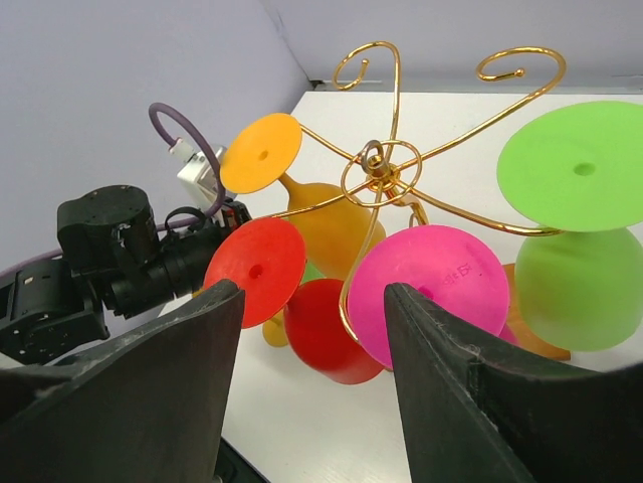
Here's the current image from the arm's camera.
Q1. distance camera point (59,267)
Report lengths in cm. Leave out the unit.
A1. 33.7

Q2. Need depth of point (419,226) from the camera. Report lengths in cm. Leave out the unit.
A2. 20.4

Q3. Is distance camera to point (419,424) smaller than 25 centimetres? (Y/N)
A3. Y

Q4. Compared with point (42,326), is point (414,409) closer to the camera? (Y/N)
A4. Y

